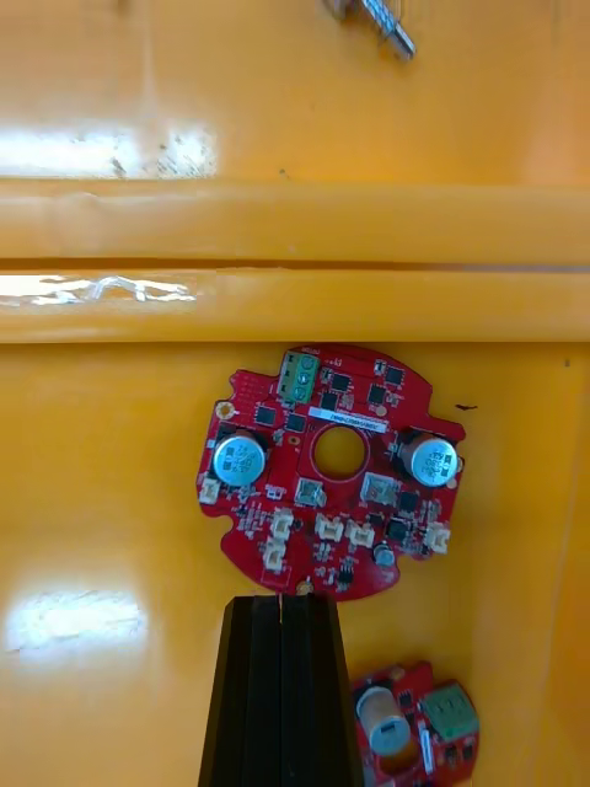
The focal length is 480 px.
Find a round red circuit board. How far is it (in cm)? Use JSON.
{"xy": [283, 520], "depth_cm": 16.4}
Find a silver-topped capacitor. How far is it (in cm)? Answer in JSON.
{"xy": [239, 458], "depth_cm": 15.0}
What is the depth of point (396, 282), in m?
0.100
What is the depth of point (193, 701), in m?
0.197
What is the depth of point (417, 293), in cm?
10.1
